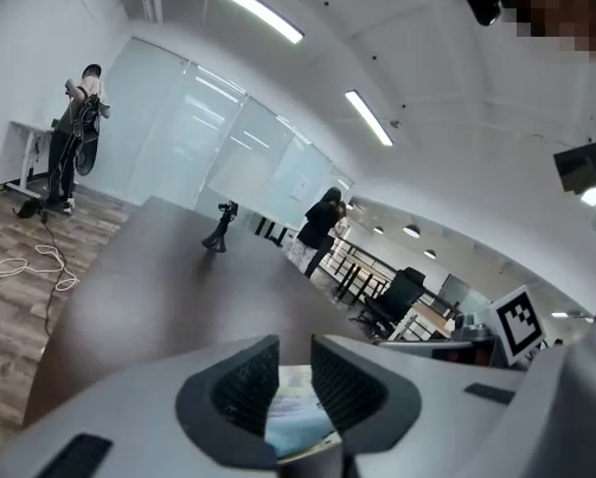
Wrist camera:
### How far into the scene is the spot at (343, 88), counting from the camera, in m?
2.90 m

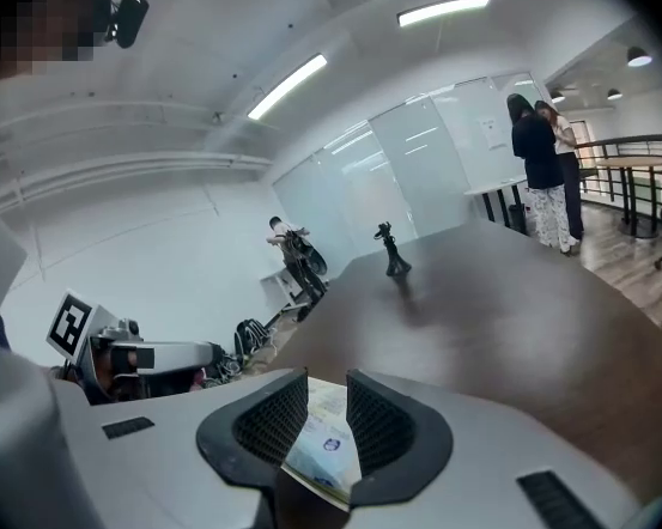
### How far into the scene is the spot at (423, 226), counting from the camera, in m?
2.79 m

